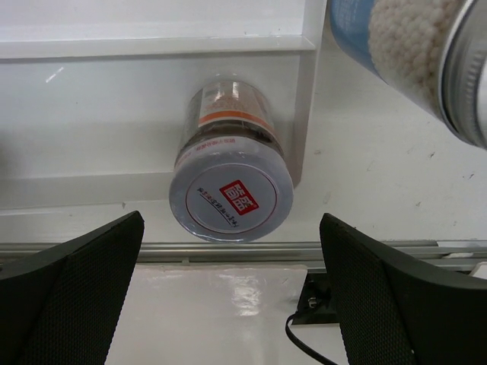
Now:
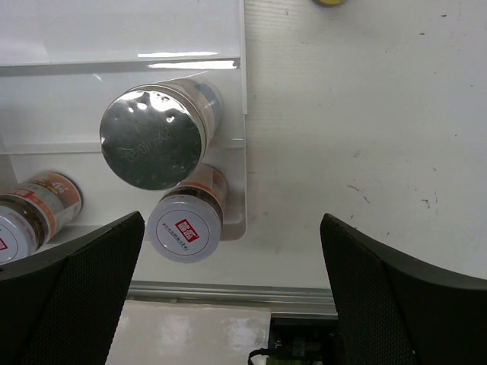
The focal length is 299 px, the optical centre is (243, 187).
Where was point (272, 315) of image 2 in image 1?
[309, 271]
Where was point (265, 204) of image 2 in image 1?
[319, 140]
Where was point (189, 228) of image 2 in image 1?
[244, 194]
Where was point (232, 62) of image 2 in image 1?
out of view
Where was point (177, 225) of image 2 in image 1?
[223, 190]
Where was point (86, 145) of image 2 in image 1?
[35, 49]
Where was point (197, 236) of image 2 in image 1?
[256, 206]
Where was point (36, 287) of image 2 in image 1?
on the gripper
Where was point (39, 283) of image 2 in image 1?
on the gripper
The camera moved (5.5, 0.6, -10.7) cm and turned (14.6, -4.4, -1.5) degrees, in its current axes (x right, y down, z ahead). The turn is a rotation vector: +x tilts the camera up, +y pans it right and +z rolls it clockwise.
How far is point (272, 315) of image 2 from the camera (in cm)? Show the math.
Same point in image 1: (309, 271)
Lens distortion: small
With the camera's turn undone = (309, 271) rotated by (-14.6, 4.4, 1.5) degrees = (339, 367)
Shift in x = 339 - 272 = 67 px
Pixels from centre = 339 - 243 = 96 px
Depth = (focal length * move right - pixels from centre * move ahead) / shift = (299 * 5.5 - 96 * (-10.7)) / 67 = (1644.5 - (-1027.2)) / 67 = 2671.7 / 67 = 39.9 cm
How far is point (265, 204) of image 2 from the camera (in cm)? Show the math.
Same point in image 1: (319, 140)
Lens distortion: small
With the camera's turn undone = (319, 140) rotated by (-14.6, 4.4, 1.5) degrees = (344, 219)
Shift in x = 344 - 265 = 79 px
Pixels from centre = 344 - 243 = 101 px
Depth = (focal length * move right - pixels from centre * move ahead) / shift = (299 * 5.5 - 101 * (-10.7)) / 79 = (1644.5 - (-1080.7)) / 79 = 2725.2 / 79 = 34.5 cm
